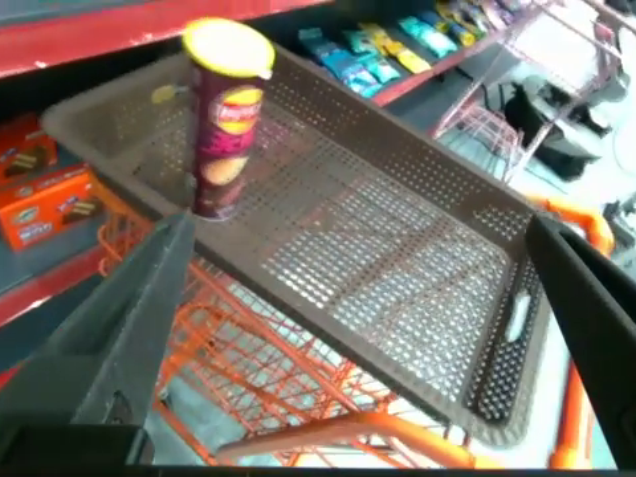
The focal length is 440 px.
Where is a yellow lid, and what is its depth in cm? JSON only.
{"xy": [227, 47], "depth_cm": 35.3}
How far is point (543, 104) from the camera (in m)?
2.071
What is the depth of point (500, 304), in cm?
53.9
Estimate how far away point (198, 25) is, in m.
0.355
